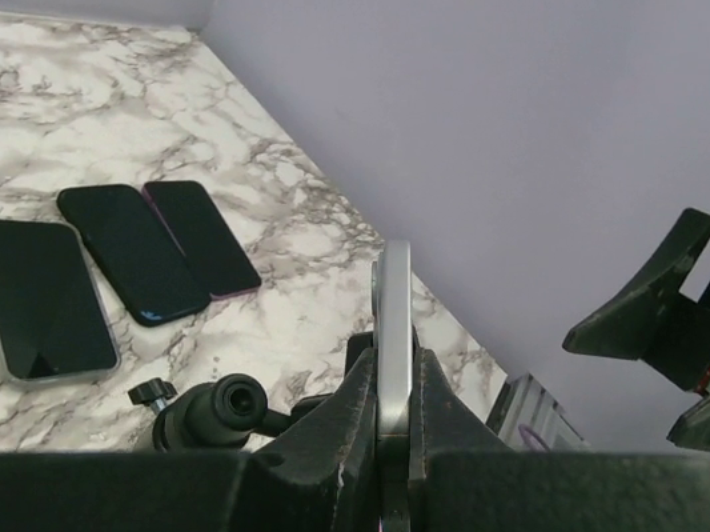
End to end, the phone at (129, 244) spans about fifteen centimetres.
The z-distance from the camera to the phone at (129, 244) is forty-seven centimetres.
